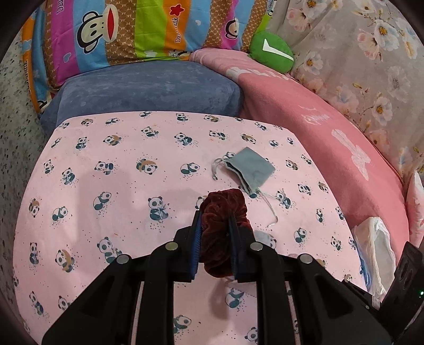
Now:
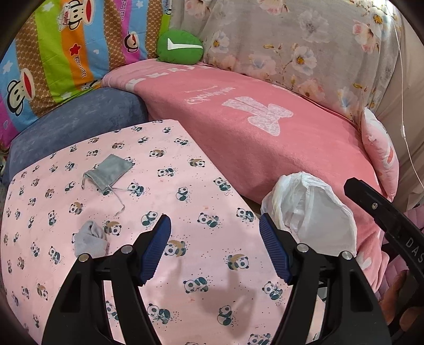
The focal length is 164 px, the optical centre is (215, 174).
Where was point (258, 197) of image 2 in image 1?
hidden
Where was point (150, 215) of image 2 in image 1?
[301, 232]
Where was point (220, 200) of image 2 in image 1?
[340, 227]
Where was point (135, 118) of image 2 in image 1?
[229, 108]
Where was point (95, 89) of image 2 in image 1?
[182, 60]
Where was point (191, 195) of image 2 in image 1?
[325, 218]
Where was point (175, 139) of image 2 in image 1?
[301, 155]
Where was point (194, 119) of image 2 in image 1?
[308, 138]
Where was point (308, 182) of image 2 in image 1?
[379, 226]
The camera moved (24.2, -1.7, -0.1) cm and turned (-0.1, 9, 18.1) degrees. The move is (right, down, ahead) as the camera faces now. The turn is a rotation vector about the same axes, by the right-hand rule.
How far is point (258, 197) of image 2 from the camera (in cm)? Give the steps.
Match in image 1: hidden, so can't triangulate
Estimated depth ≈ 50.7 cm
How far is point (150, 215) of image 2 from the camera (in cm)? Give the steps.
Match in image 1: (301, 232)
Lens distortion: too large to triangulate
Estimated depth ≈ 25.9 cm
